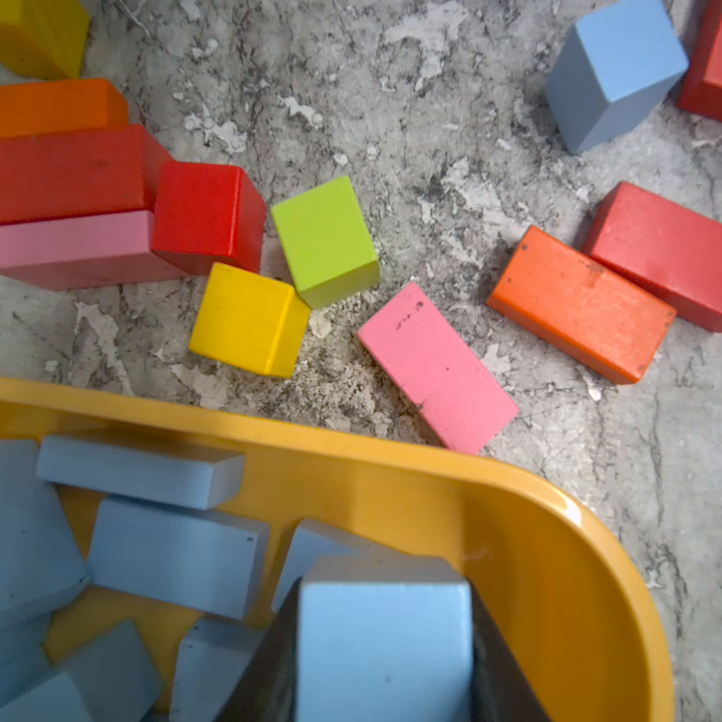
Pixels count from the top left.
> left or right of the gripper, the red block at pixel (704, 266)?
right
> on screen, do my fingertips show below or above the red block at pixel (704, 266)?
In the photo, the fingertips are below the red block at pixel (704, 266).
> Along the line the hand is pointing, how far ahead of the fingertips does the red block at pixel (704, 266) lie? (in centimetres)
Estimated 8.0 centimetres.
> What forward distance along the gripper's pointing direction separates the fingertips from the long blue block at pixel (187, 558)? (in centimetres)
Approx. 3.5 centimetres.
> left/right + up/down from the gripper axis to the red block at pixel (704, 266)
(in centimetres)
It's 11.7 centimetres right and 5.4 centimetres up in the gripper's frame.
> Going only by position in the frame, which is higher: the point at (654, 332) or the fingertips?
In the frame, the point at (654, 332) appears higher than the fingertips.
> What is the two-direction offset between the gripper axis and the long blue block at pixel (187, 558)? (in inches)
Move 2.6 inches left and 1.2 inches down.
